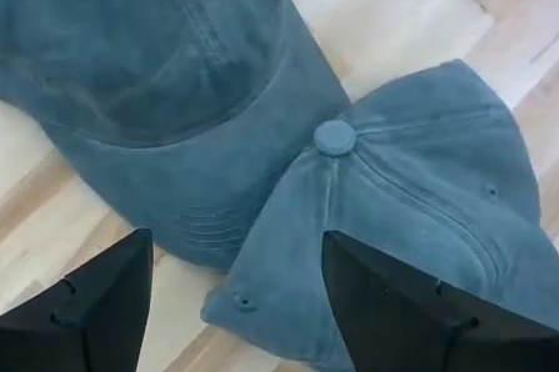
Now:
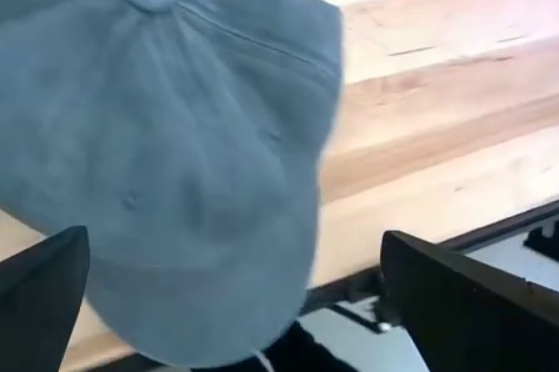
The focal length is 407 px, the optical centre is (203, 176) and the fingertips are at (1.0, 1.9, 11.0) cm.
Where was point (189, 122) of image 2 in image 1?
[433, 224]
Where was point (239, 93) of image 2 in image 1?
[441, 172]
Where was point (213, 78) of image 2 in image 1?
[420, 175]
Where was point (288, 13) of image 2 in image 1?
[439, 88]
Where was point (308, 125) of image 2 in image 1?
[511, 165]
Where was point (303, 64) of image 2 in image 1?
[479, 119]
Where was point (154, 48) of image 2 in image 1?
[364, 177]
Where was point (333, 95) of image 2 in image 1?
[516, 127]
